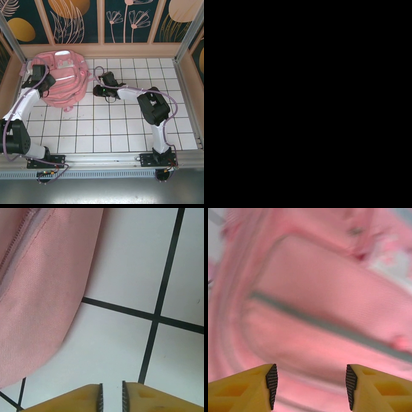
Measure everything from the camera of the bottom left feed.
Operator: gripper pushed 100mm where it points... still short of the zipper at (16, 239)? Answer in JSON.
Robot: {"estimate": false}
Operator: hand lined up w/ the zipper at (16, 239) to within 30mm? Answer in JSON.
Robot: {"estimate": false}
